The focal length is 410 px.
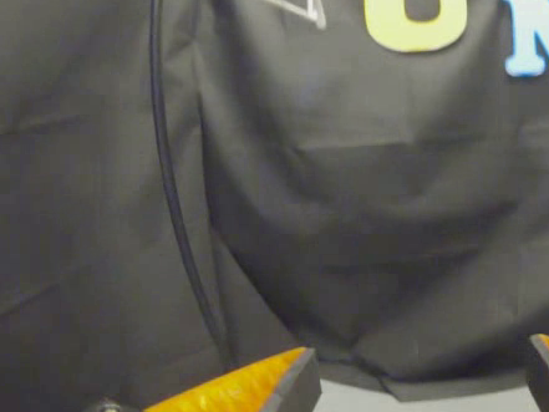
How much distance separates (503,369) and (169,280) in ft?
3.668

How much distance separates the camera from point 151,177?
1.069m

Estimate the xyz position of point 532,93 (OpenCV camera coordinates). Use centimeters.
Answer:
(65.0, -32.2, 82.2)

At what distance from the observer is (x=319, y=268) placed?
1.176 meters

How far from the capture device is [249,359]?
50.11 inches

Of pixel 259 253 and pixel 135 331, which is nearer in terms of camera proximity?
pixel 135 331

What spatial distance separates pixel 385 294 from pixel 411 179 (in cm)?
41.6

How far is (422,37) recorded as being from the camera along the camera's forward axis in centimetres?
92.4

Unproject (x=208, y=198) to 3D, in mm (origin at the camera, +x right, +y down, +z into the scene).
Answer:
(-205, -21, 1220)

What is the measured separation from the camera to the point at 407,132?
960 mm

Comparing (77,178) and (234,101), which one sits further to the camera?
(234,101)

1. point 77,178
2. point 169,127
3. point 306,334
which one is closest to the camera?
point 77,178

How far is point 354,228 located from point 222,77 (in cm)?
63.1

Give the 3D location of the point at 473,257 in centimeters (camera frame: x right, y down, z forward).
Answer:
(54.3, 17.8, 100.8)

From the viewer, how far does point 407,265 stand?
42.35 inches

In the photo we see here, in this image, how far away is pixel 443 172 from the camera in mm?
948

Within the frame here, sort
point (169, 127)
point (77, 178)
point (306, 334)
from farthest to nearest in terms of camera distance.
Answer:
point (306, 334)
point (169, 127)
point (77, 178)

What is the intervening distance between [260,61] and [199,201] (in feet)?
1.591

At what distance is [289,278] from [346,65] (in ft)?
2.413

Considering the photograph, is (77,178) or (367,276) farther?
(367,276)

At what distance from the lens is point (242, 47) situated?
1.082 meters

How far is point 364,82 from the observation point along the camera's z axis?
98.5cm

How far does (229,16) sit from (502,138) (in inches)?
34.83
